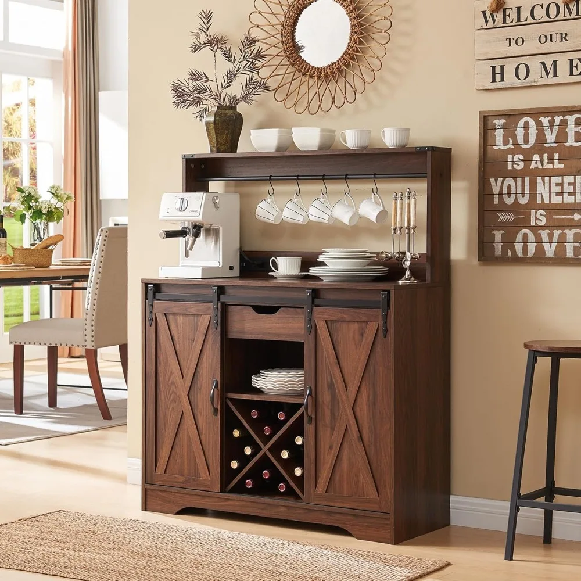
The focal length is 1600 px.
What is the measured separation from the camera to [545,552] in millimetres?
5293

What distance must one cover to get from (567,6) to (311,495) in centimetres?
190

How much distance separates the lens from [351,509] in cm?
548

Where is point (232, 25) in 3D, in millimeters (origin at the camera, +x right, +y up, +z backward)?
(-235, 1079, -6521)

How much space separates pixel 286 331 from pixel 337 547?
81 centimetres

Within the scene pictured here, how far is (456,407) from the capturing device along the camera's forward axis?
5884 millimetres

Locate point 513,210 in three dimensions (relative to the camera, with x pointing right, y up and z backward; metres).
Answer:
(0.79, 0.28, -5.65)

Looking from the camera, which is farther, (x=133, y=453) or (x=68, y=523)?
(x=133, y=453)

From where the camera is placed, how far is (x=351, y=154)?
586cm

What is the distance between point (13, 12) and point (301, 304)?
7.30m

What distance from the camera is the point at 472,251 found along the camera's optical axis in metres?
5.78

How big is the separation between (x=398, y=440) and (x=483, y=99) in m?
1.28

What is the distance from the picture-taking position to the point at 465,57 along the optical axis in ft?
19.0

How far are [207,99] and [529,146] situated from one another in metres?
1.52

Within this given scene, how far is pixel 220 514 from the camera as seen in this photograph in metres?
6.04

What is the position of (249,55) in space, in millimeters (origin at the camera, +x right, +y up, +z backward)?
(-162, 931, -6351)

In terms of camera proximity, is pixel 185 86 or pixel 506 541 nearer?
pixel 506 541

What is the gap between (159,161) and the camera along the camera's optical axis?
268 inches

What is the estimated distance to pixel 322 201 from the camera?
607cm

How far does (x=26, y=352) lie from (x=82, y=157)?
162cm
